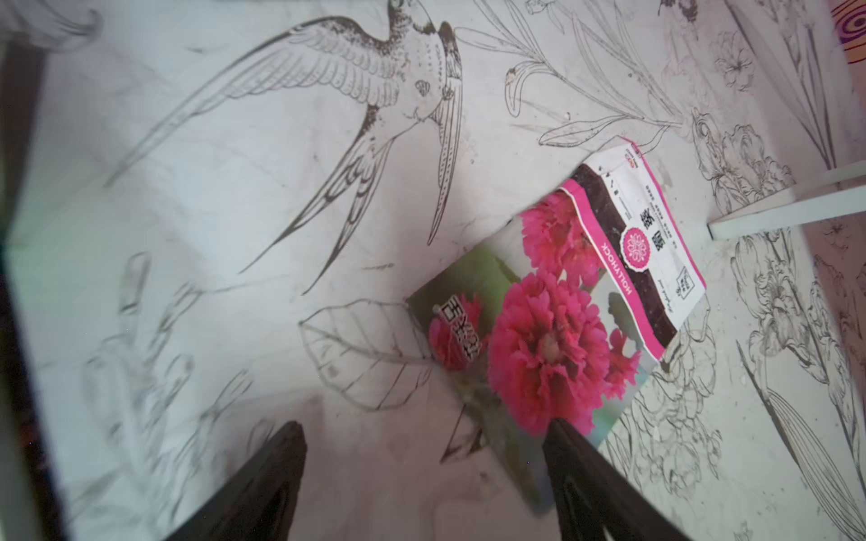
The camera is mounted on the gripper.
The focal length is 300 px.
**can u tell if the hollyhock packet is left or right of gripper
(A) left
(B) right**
B

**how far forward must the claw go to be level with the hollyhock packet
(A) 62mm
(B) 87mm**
A

